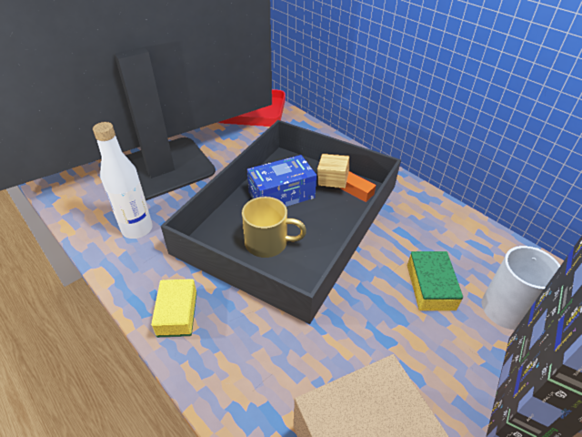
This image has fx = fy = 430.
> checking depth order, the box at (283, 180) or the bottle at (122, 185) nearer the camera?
The bottle.
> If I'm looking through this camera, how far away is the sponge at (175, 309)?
68 centimeters.
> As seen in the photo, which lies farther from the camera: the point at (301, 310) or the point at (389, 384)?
The point at (301, 310).
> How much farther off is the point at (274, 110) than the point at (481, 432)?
58 centimeters.
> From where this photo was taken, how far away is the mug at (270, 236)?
76 centimeters.
